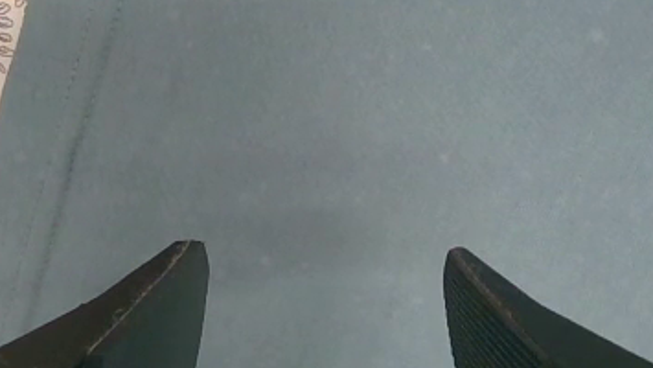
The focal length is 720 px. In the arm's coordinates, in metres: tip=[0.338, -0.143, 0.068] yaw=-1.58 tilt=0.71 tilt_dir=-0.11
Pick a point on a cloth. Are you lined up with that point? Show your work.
Cloth: at (366, 15)
Going straight down, the gripper lands at: (306, 208)
Offset right in the image: about 0.016 m
Offset up in the image: about 0.052 m
Image right, in the arm's axes = (cos(yaw), sin(yaw)) = (cos(-1.58), sin(-1.58)) = (-0.009, -1.000)
Image up, in the arm's axes = (-sin(yaw), cos(yaw)) = (1.000, -0.009)
Move = offset right * image right + offset up * image up = 0.016 * (-0.009, -1.000) + 0.052 * (1.000, -0.009) = (0.052, -0.016) m
Goal = tip + move = (0.338, -0.143) + (0.052, -0.016) = (0.390, -0.159) m
Distance to move = sqrt(0.052^2 + (-0.016)^2) = 0.054 m
Lined up (within 0.02 m)? 0.054 >= 0.02, so no
